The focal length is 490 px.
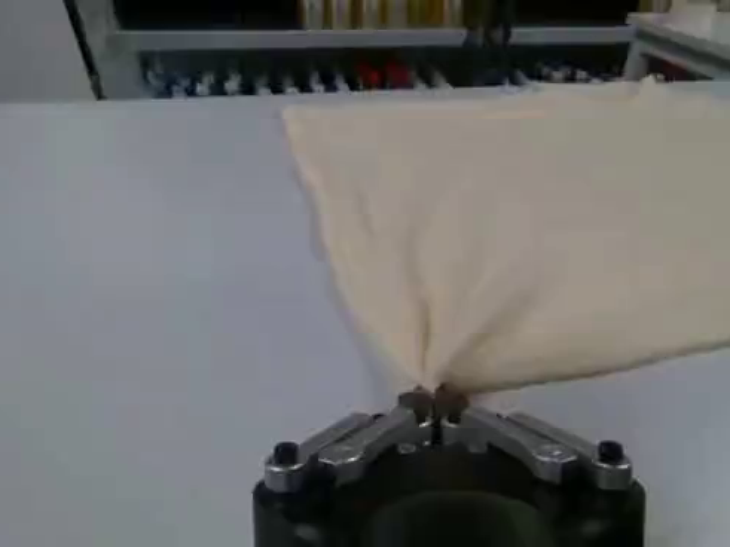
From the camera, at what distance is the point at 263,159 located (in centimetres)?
45.7

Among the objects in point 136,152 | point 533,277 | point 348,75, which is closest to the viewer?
point 533,277

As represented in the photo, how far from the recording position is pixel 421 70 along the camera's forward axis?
1501 millimetres

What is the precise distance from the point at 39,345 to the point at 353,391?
0.551 feet

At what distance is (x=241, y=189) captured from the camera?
0.411 m

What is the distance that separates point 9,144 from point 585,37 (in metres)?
1.384

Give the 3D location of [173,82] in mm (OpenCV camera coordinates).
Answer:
(-529, -530, 1408)

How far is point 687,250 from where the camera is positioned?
0.337m

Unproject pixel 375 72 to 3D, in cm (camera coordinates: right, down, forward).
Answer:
(3.1, -56.0, 137.2)

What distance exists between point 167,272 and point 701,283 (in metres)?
0.346

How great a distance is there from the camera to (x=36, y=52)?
1.743 meters

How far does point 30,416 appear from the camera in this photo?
0.759 feet

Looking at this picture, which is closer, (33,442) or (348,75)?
(33,442)

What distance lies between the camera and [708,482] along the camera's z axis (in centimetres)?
19.3

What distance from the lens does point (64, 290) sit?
0.305 metres

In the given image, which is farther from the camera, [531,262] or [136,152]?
[136,152]

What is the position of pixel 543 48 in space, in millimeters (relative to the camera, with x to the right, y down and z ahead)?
(568, -716, 1522)

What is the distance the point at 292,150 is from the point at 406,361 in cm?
28.9

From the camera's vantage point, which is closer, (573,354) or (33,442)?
(33,442)

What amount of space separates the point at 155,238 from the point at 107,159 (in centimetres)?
15.6

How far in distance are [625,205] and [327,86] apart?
3.741 ft

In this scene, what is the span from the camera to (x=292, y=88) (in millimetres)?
1368

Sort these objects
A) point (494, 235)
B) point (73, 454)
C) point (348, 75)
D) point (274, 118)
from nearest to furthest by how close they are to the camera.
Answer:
point (73, 454), point (494, 235), point (274, 118), point (348, 75)
